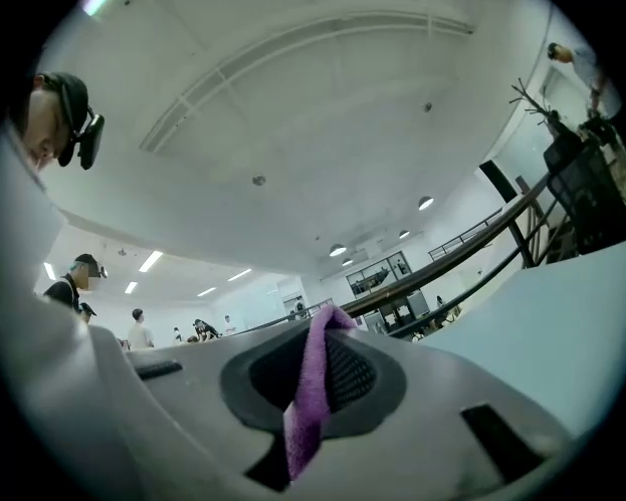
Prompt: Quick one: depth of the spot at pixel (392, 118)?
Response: The depth of the spot at pixel (392, 118) is 211 cm.

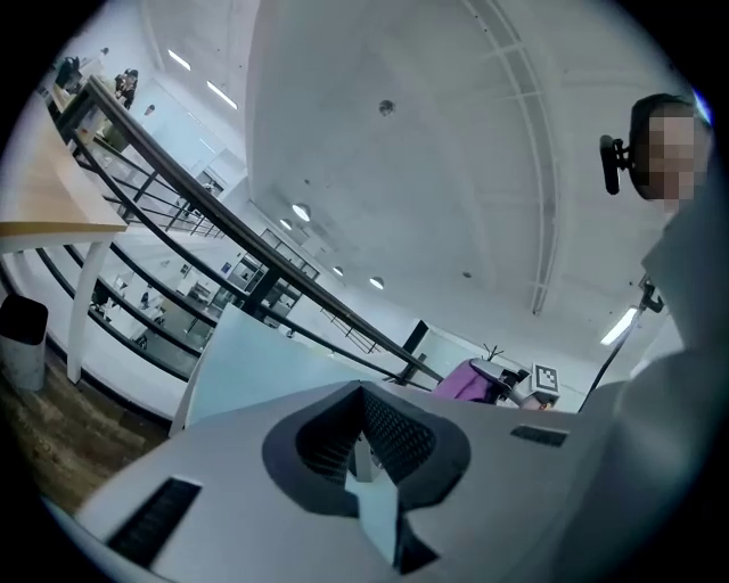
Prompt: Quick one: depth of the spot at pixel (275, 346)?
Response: The depth of the spot at pixel (275, 346) is 52 cm.

